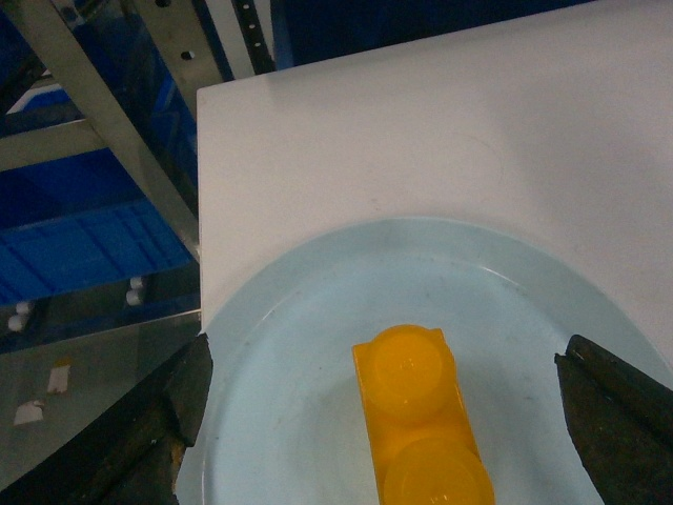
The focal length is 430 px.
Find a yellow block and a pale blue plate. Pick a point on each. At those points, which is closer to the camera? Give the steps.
Yellow block: at (422, 439), depth ≈ 11.2 cm
Pale blue plate: at (284, 436), depth ≈ 16.5 cm
Compare the depths: 11.2 < 16.5
Closer to the camera: yellow block
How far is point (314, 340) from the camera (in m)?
0.183
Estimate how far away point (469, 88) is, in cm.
26.7
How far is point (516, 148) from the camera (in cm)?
23.5
